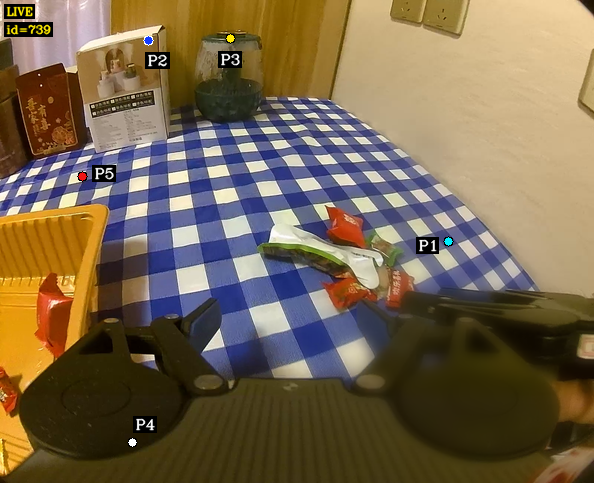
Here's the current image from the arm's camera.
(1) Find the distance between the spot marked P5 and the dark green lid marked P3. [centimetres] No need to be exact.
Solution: 32
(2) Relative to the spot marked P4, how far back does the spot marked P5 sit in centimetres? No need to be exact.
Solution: 29
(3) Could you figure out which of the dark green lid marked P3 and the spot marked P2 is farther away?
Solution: dark green lid marked P3
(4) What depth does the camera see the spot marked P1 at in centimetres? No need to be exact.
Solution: 32
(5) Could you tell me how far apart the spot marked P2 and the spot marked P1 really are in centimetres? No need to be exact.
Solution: 49
